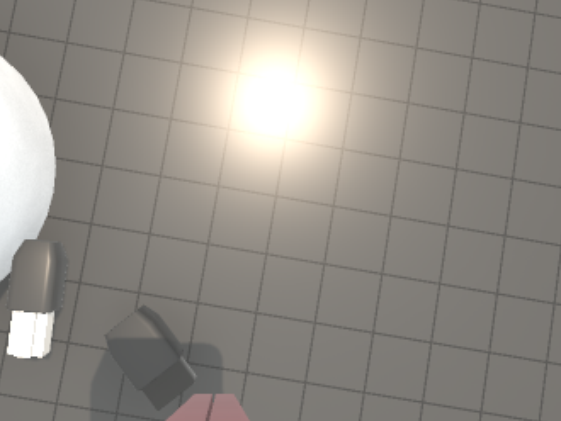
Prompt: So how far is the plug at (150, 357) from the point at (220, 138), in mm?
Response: 80 mm

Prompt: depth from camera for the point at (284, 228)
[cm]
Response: 17.7 cm

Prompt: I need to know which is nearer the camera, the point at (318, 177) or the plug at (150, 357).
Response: The plug at (150, 357)

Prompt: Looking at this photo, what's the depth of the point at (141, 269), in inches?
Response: 6.7 in

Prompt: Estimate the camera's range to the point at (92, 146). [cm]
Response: 17.0 cm

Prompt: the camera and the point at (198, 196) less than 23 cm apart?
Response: Yes

